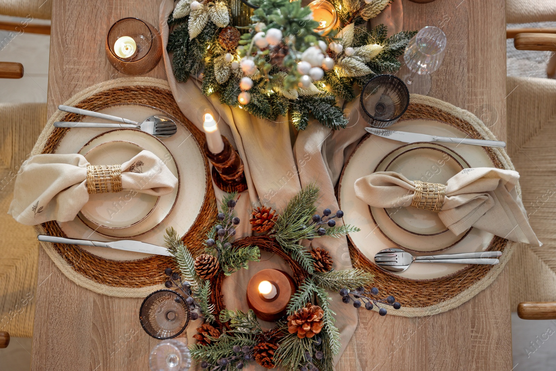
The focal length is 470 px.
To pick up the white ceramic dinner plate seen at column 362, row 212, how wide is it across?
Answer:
26.2 cm
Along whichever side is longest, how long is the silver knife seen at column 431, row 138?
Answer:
23.6 cm
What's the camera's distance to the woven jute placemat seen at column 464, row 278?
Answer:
76.6 cm
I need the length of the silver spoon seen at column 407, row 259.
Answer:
20.6 cm
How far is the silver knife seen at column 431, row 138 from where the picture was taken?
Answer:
78.4 cm
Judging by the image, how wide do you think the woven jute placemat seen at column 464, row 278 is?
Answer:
33.9 cm
